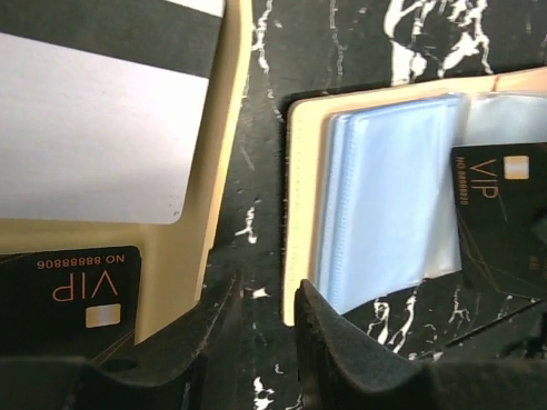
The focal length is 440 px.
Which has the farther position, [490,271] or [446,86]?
[490,271]

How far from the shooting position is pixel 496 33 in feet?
0.615

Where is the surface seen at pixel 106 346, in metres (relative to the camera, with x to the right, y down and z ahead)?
(-0.058, 0.049, 0.147)

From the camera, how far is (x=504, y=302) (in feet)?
0.994

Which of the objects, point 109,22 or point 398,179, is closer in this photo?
point 109,22

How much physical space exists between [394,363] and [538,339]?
0.362 m

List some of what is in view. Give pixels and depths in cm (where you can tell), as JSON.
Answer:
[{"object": "black VIP credit card", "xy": [524, 212], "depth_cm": 18.9}, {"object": "tray", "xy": [225, 129]}, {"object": "card holder", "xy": [380, 218], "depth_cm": 18.5}, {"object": "grey-and-white striped card", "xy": [57, 119], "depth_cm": 8.6}]

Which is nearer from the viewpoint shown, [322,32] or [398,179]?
[322,32]

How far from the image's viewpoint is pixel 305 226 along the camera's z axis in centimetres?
17.5

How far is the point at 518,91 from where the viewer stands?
198 mm

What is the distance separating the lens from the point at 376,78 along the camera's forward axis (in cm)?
16.7

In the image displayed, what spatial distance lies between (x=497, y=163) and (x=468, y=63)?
1.73 inches

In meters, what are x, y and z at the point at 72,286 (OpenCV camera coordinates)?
(-0.062, 0.025, 0.133)

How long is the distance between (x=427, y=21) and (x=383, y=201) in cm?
7.0

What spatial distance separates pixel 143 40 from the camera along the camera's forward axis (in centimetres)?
8.8

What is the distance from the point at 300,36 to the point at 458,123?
82 mm

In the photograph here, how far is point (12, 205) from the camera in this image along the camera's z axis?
0.089m

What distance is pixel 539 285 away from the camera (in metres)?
0.202
